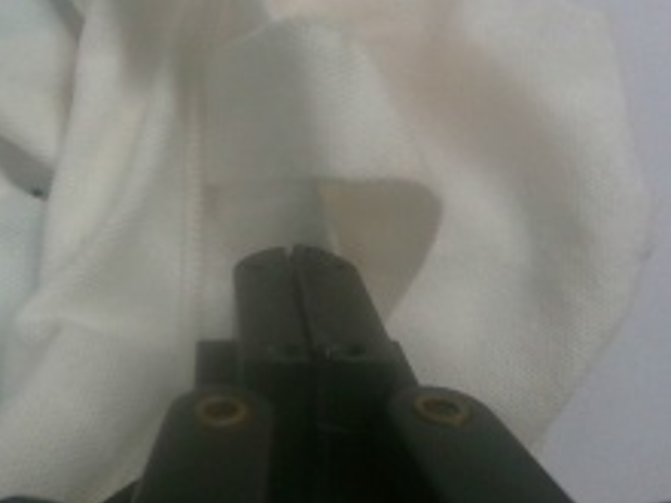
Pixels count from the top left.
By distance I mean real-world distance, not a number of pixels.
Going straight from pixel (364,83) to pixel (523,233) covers 3.8 centimeters.
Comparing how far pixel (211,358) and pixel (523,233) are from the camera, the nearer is pixel (211,358).
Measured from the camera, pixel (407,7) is 15.6 centimeters away.
